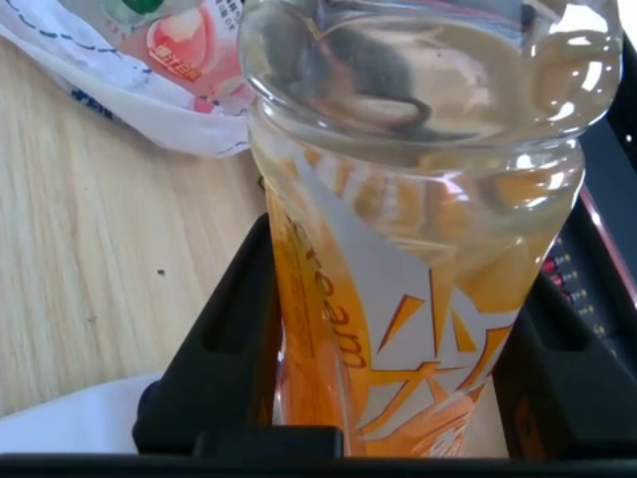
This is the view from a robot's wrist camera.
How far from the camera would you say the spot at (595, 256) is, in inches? Around 75.3 in.
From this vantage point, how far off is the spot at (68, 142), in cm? Around 25.5 cm.
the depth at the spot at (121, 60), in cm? Around 25.9 cm.
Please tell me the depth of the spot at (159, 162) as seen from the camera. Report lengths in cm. Around 33.3 cm.
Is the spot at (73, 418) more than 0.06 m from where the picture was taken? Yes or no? Yes.
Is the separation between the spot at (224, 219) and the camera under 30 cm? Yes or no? No.
